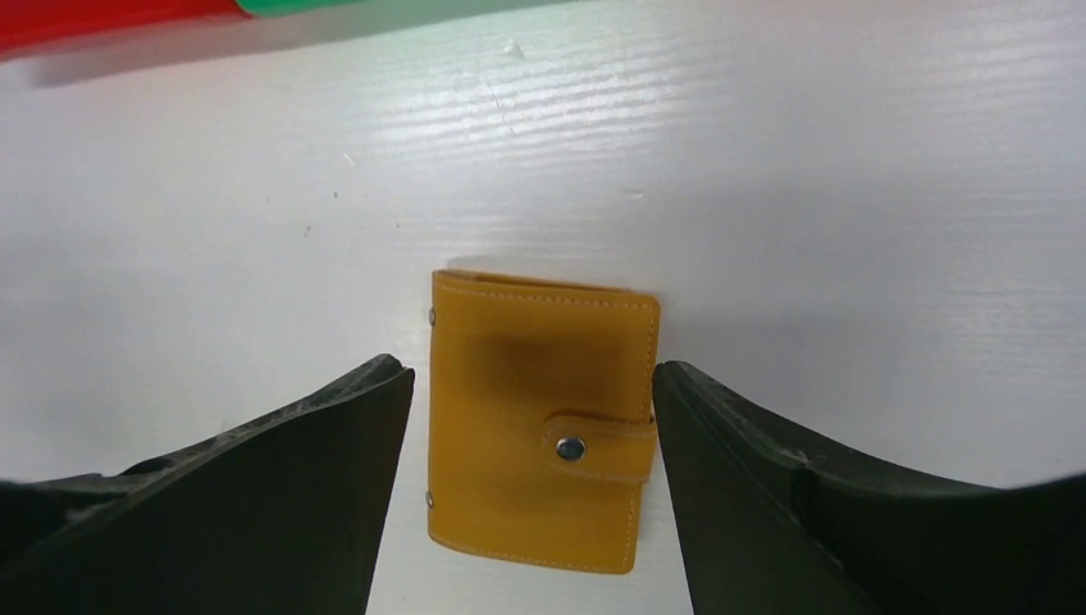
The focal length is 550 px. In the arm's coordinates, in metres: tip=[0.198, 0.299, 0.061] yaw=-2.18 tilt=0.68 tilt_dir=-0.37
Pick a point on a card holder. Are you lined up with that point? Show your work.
Card holder: pixel (538, 424)
Where the gripper would land, going straight down: (551, 337)
Error right in the picture ≈ -0.003 m
Error up in the picture ≈ -0.032 m
Picture right, in the arm's axes = (cos(yaw), sin(yaw)) = (cos(-2.18), sin(-2.18)) = (-0.572, -0.820)
Picture up, in the arm's axes = (-sin(yaw), cos(yaw)) = (0.820, -0.572)
Move = error right × picture right + error up × picture up = -0.003 × (-0.572, -0.820) + (-0.032) × (0.820, -0.572) = (-0.025, 0.021) m
New position = tip + move = (0.198, 0.299) + (-0.025, 0.021) = (0.173, 0.320) m
Distance to move = √((-0.025)² + 0.021²) = 0.033 m
Lined up (within 0.02 m)? 0.033 ≥ 0.02, so no
